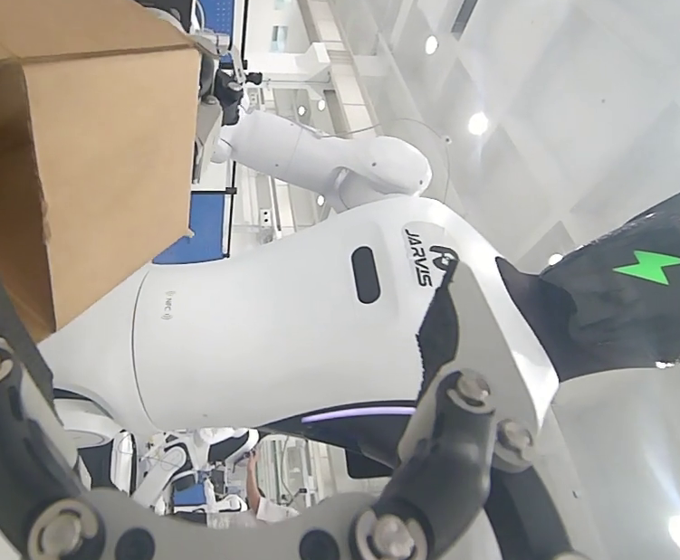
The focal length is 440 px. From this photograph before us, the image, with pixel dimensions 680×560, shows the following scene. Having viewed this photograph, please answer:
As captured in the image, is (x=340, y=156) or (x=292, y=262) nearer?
(x=292, y=262)

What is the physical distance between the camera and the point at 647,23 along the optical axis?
144.41 inches

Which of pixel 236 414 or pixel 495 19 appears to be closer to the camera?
pixel 236 414

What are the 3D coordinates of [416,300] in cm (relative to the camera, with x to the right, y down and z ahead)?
(7.0, 1.9, 43.4)

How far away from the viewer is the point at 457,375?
91 millimetres

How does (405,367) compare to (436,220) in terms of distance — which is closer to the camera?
(405,367)

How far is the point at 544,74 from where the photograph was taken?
4.48m

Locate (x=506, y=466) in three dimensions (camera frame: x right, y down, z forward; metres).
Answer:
(0.026, 0.029, 0.078)

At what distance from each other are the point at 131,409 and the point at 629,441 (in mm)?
4468

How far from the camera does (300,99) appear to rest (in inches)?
247.31

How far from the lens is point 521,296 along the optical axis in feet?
1.71

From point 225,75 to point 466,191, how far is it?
5500mm

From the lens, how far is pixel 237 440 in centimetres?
293.3

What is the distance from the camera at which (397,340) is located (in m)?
0.43

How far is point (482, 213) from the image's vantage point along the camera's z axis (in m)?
5.30

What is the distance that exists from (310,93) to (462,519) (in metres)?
6.88

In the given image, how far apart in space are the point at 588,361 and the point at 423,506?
0.56 metres

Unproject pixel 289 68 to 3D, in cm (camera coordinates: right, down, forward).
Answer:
(-68.0, -304.1, 602.3)

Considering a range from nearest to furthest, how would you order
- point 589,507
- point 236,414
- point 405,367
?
1. point 405,367
2. point 236,414
3. point 589,507

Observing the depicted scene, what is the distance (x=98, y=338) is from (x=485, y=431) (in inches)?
18.75

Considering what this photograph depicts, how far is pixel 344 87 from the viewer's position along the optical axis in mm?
6183

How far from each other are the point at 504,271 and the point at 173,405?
0.39 meters

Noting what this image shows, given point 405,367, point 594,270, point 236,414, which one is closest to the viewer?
point 405,367
